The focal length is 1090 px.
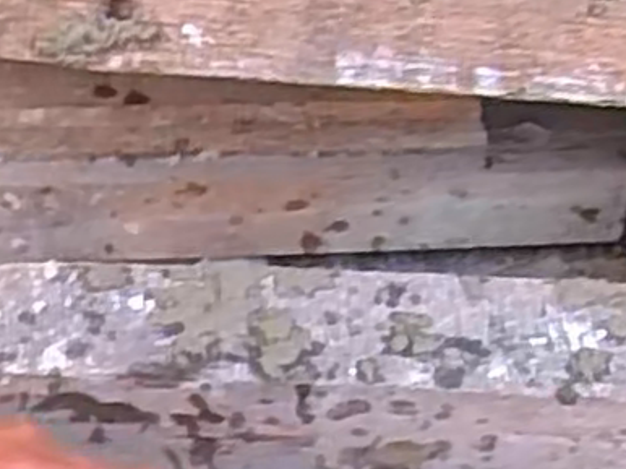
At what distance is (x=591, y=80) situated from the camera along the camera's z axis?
56.7cm

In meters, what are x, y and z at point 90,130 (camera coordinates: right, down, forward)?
(-0.153, -0.071, 0.749)

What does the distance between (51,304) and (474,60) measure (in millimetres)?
266

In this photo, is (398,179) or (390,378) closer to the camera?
(390,378)

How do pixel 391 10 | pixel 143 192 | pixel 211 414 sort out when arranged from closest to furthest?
1. pixel 391 10
2. pixel 211 414
3. pixel 143 192

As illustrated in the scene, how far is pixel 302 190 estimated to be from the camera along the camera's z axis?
74.9 centimetres

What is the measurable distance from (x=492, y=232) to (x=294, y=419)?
0.251 metres

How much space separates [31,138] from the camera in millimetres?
746

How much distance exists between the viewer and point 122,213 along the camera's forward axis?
738 millimetres

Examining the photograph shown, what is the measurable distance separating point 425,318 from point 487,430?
7.3 cm

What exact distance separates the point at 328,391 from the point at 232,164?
22.7 centimetres

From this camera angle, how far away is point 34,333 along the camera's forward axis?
1.953 ft

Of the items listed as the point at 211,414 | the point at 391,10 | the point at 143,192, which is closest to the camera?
the point at 391,10

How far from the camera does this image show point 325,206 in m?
0.759

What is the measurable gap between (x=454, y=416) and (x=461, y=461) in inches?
2.06

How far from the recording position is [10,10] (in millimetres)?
562

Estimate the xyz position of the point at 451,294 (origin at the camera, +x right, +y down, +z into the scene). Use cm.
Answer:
(8.0, 3.5, 63.3)

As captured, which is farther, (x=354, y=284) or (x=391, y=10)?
(x=354, y=284)

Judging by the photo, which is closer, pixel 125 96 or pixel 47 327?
pixel 47 327

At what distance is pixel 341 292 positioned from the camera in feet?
2.049

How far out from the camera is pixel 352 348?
1.983 feet

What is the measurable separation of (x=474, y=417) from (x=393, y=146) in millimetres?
235

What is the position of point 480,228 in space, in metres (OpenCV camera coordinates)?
(0.122, -0.005, 0.790)
